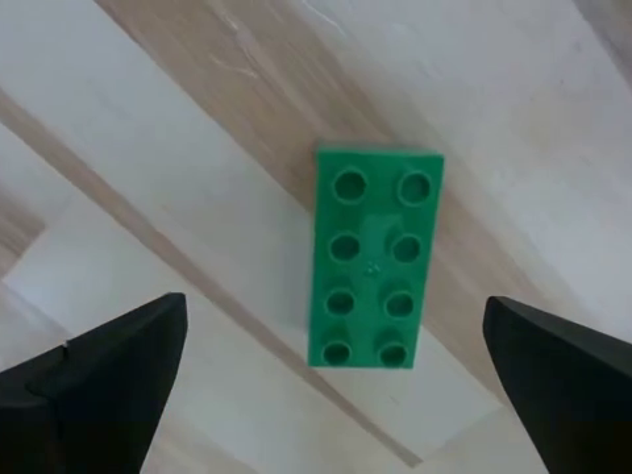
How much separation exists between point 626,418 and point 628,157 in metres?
0.09

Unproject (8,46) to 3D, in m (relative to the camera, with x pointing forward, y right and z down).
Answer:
(0.110, -0.083, -0.051)

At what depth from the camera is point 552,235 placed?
0.13 m

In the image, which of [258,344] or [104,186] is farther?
[258,344]

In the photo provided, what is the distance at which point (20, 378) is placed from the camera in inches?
2.40

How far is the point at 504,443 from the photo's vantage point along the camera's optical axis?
0.538 ft

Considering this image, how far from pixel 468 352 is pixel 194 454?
11.0cm

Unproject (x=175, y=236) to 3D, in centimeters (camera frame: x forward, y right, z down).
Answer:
(13.1, -4.4, 0.0)

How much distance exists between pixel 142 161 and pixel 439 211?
0.292 ft

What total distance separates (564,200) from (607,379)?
2.86 inches

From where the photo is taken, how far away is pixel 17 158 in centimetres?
12.1

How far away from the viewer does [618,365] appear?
2.78 inches

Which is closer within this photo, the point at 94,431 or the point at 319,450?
the point at 94,431

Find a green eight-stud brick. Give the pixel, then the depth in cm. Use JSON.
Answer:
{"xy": [374, 257], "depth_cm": 11.3}

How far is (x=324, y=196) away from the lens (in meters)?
0.11

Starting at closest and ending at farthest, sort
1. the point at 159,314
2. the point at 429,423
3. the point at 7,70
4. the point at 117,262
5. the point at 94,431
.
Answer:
1. the point at 94,431
2. the point at 159,314
3. the point at 7,70
4. the point at 117,262
5. the point at 429,423

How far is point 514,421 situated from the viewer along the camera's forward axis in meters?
0.16

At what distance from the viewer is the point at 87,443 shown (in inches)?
2.54
